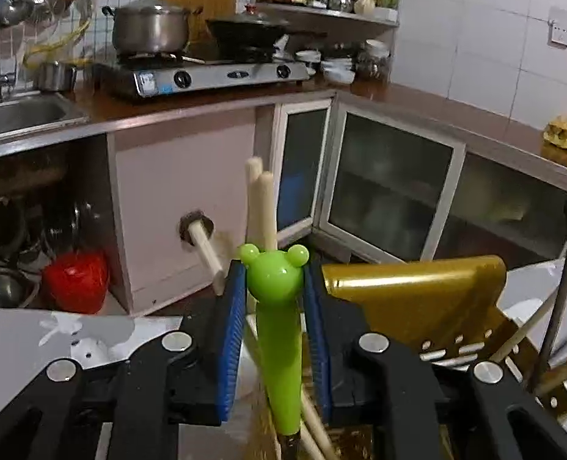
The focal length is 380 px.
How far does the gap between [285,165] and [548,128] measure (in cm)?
104.1

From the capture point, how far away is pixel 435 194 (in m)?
1.29

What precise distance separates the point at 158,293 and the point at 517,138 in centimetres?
136.4

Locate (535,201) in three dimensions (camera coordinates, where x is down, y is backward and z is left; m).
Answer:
(-0.066, -1.061, -0.843)

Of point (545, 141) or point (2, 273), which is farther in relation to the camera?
point (545, 141)

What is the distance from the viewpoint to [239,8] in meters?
1.55

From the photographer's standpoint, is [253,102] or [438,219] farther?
[438,219]

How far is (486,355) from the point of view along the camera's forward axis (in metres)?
0.20

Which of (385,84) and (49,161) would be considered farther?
(385,84)

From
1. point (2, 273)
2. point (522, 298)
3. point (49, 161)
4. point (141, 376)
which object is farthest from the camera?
point (2, 273)

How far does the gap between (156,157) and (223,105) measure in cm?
24.3

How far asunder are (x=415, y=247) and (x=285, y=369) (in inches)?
54.85

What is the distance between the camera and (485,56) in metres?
1.43

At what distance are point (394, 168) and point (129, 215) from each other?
954 mm

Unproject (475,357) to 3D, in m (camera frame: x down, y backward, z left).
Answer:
(0.080, -0.198, -0.114)

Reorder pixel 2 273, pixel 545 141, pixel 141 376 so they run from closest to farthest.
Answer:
pixel 141 376 < pixel 2 273 < pixel 545 141

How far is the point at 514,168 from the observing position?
103.7 cm

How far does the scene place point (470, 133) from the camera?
1107mm

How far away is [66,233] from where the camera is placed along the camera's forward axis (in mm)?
1157

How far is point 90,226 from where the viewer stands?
3.566 ft

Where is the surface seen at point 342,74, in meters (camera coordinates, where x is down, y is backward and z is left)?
(-0.670, -1.534, -0.262)

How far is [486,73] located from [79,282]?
183.1 centimetres

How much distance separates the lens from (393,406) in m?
0.06
